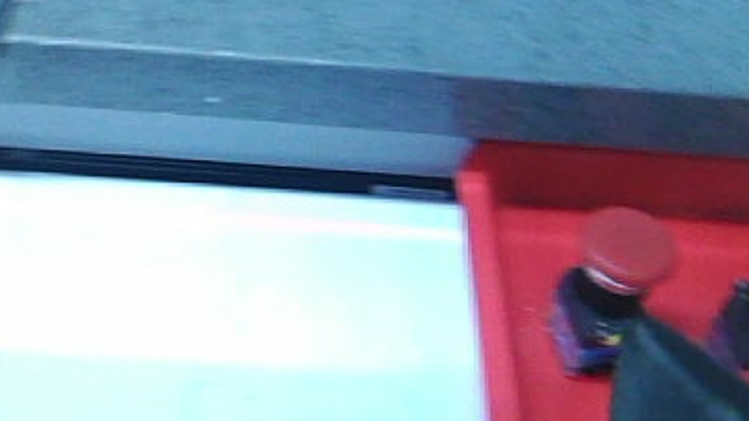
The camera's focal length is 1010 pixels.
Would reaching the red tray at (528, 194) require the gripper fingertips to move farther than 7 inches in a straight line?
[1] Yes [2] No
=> [1] Yes
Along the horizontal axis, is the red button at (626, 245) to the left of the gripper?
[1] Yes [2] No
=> [2] No
